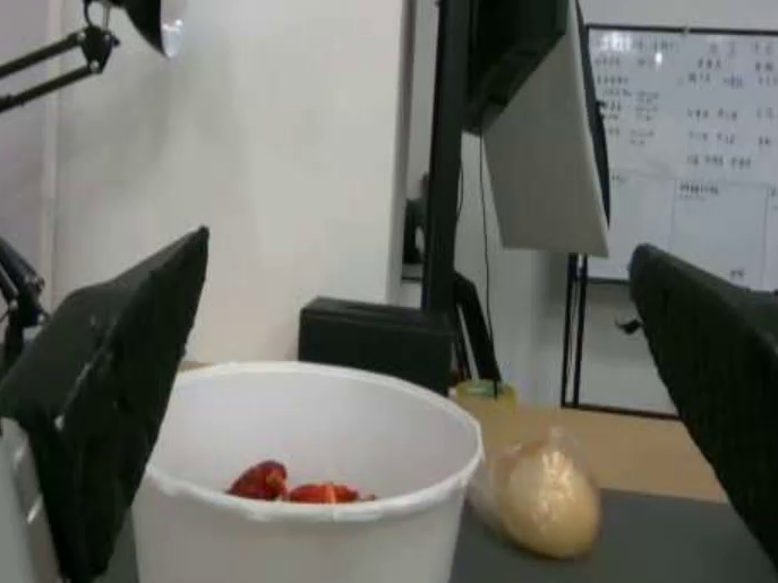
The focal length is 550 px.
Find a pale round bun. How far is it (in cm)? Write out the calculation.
Location: (550, 503)
Edge pixels: (500, 512), (596, 490)
Apparent size = √((596 − 500)² + (512 − 490)²) = 98 px
Physical size ≈ 8.1 cm
Depth = focal length × physical size ÷ apparent size = 550 × 8.1 ÷ 98 = 45.5 cm
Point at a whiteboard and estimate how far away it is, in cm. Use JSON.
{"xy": [766, 149], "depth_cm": 269.0}
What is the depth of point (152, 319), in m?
0.095
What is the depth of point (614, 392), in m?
2.964
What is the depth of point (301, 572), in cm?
25.2
